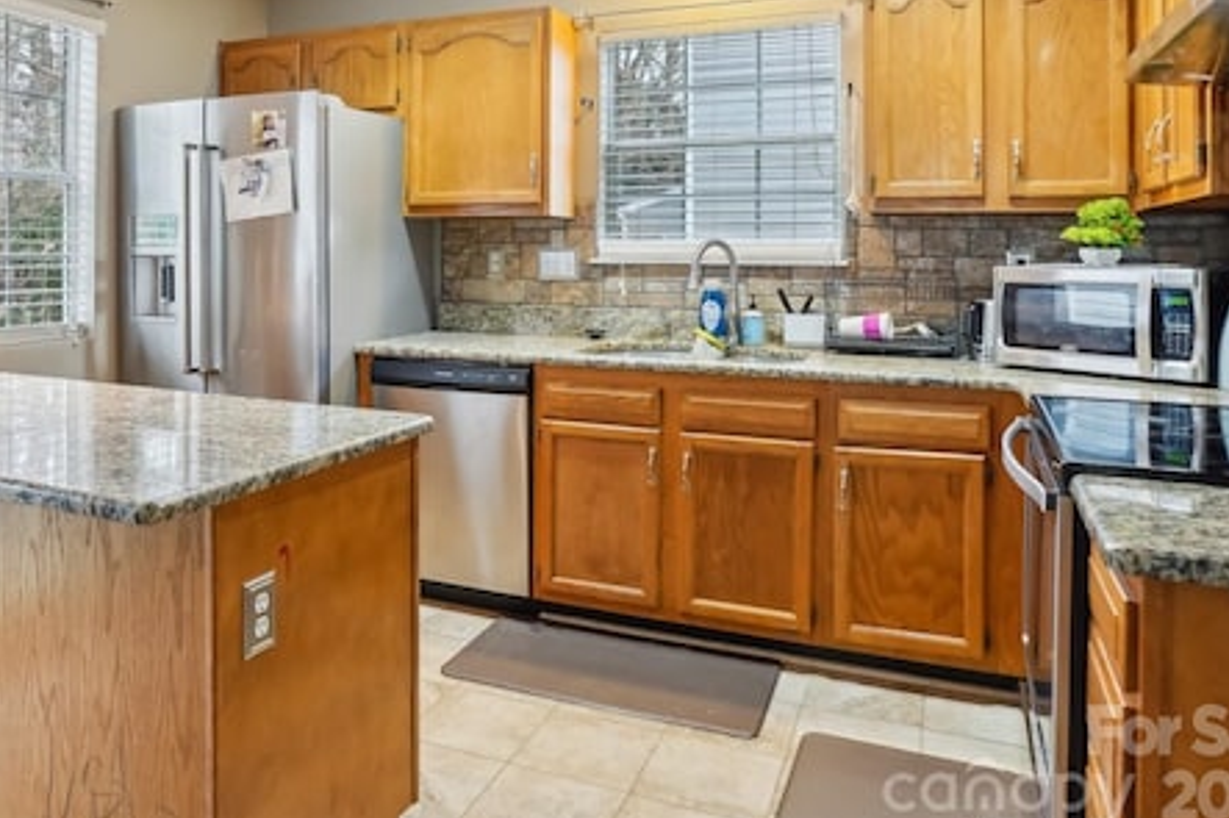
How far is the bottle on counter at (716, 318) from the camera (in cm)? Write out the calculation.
Opposite edges: (717, 281), (717, 344)
Real size: about 22.9 cm
Apparent size = 344 - 281 = 63 px
Focal length: about 980 px
Distance from the camera = focal length * real size / apparent size = 980 * 22.9 / 63 = 356.2 cm
